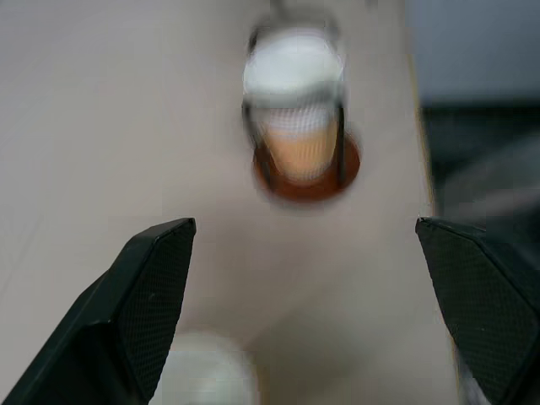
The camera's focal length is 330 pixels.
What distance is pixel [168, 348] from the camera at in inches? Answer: 3.2 inches.
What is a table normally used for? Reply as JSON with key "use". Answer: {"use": "placing things on"}
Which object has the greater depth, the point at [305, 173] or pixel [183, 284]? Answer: The point at [305, 173].
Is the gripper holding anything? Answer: No, it's empty.
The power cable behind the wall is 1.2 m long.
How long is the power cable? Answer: 1.2 m
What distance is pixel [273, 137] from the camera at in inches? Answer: 10.0 inches.
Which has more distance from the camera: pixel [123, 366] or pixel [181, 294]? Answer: Pixel [181, 294].
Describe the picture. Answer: A blurry view between two dark gripper fingers shows a pale surface with a dark-framed object on a round reddish-brown base, and a whitish round object at the bottom edge.
